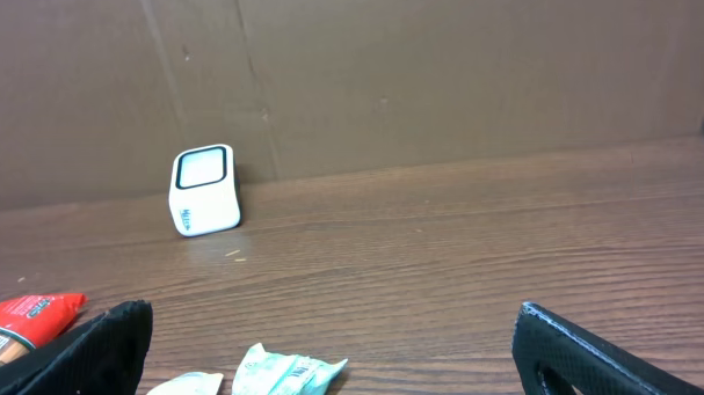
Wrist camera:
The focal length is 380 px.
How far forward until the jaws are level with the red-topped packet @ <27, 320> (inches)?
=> roughly 7.8 in
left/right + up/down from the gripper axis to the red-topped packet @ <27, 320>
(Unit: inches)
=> left 11.5 in; down 7.7 in
